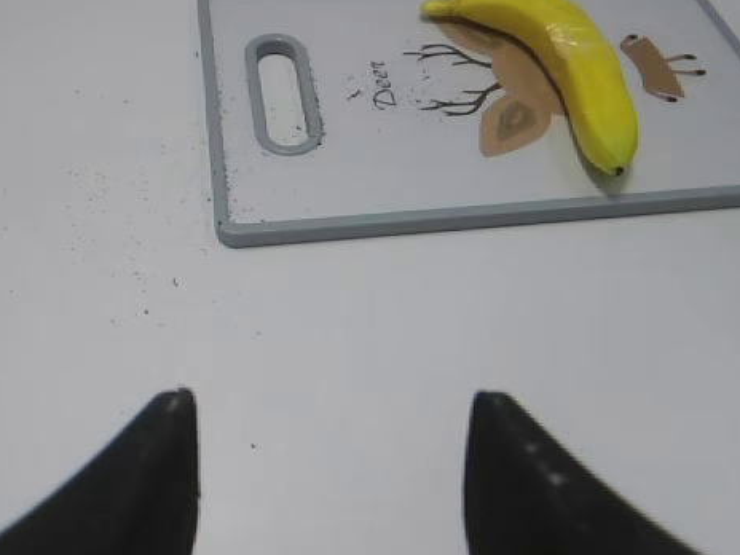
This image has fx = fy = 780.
The banana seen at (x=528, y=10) sits on which side of the fingers, left or right? Reply in plain English.
That's right.
How far apart are the jaw tips and the board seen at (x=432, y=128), in centimeters? Reply in plain English.
Around 37.0 cm, I'd say.
which way in the cam pic up or down so the jaws face the banana
Reply in plain English.
Up from the camera's view.
Along the gripper's forward direction, how far do the fingertips have left to the banana, in centimeters? Reply in plain English.
41.2 cm or so.
